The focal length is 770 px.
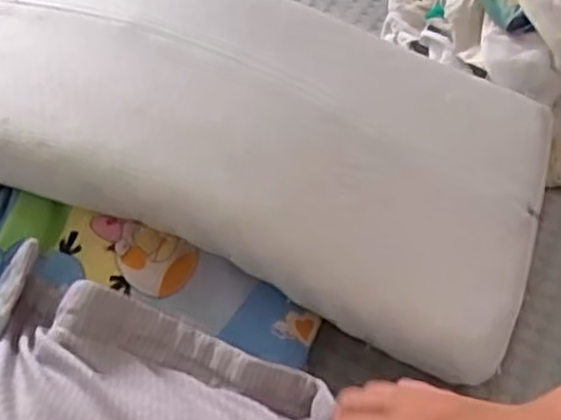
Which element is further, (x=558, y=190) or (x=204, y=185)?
(x=558, y=190)

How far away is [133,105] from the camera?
65.9 cm

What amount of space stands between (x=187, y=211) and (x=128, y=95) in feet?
0.418

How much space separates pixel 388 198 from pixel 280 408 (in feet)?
0.659

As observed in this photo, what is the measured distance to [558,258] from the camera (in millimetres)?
753

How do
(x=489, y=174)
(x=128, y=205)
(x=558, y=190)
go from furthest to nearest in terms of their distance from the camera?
(x=558, y=190), (x=489, y=174), (x=128, y=205)

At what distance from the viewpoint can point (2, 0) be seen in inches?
29.70

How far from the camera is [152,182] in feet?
1.997

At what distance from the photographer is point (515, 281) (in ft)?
2.118

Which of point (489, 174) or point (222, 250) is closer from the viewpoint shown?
point (222, 250)

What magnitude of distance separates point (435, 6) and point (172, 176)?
447 millimetres

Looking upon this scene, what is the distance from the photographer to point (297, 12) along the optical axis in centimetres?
77.7

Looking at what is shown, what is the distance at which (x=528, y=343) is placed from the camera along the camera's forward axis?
70.1cm

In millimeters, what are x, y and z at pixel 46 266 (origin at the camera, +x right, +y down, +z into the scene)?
(-191, 46, 655)

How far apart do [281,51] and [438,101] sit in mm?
160

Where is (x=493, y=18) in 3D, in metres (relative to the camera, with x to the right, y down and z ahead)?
(0.234, -0.210, 0.814)

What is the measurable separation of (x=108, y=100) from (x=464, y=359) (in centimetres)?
36.6

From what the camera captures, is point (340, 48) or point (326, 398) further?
point (340, 48)

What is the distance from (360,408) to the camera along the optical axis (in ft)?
1.594

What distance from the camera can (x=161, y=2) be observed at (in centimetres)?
75.2

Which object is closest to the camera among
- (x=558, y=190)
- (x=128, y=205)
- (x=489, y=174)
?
(x=128, y=205)

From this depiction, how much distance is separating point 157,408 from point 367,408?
5.41 inches

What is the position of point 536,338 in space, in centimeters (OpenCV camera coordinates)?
(23.7, 11.9, 70.3)
